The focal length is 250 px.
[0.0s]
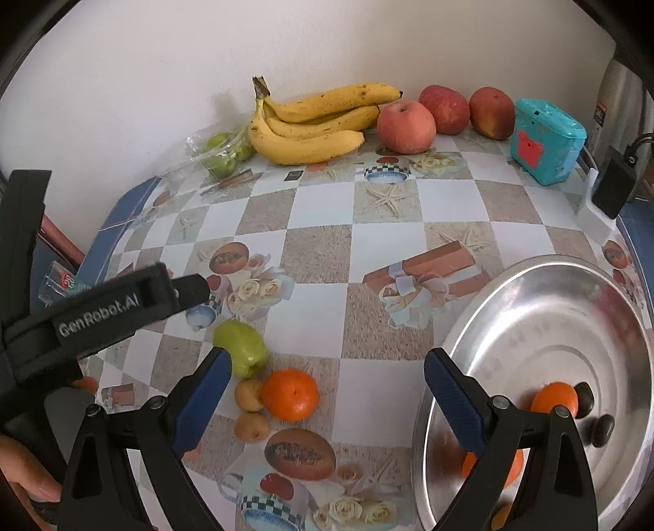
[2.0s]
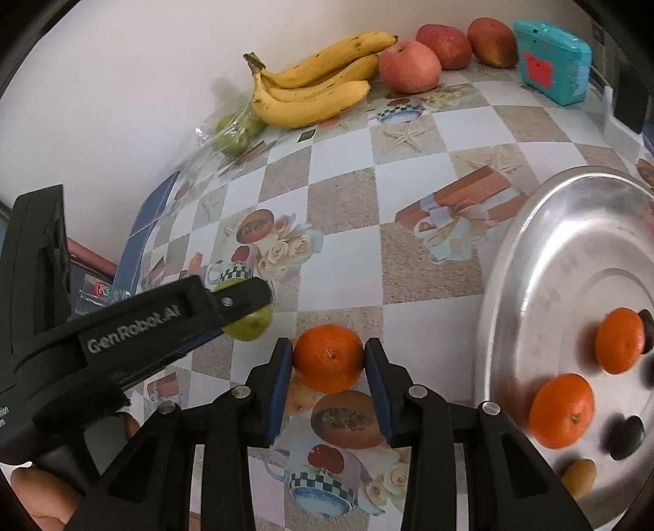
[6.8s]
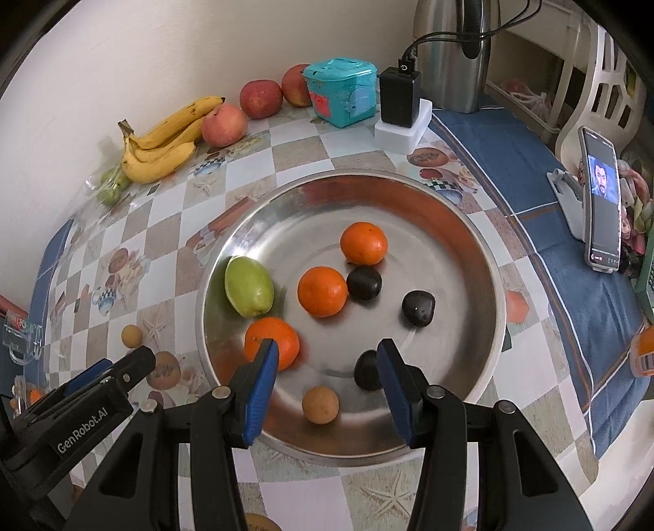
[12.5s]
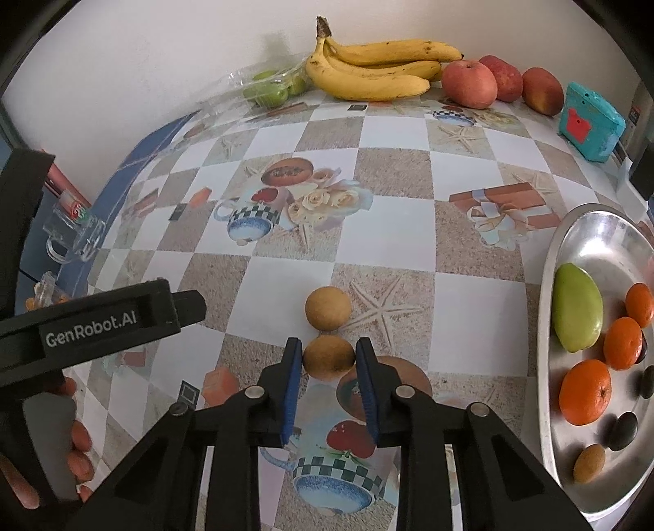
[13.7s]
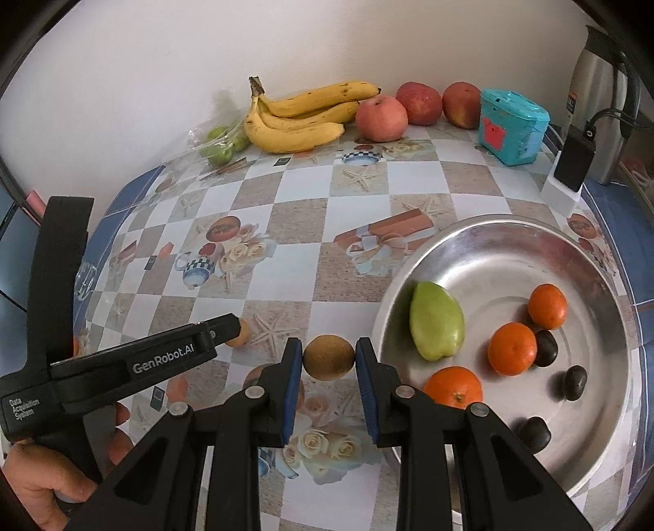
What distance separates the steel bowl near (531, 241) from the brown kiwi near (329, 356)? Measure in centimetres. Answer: 19
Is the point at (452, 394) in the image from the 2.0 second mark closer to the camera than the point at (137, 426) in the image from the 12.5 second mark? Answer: yes
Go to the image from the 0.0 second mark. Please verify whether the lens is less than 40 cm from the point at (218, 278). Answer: yes
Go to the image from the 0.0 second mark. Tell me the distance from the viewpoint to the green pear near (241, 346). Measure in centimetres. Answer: 16
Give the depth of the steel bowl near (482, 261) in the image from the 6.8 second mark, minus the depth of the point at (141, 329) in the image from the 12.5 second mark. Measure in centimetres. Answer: 9
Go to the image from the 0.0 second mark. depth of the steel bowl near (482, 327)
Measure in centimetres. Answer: 14
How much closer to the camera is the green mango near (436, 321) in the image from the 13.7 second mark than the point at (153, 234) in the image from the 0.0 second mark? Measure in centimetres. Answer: 18
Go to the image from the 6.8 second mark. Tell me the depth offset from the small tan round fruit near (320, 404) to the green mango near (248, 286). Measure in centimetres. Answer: 3
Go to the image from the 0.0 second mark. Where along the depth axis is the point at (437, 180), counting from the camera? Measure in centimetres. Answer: 23
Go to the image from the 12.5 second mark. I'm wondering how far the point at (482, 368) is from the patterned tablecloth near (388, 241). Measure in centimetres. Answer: 10
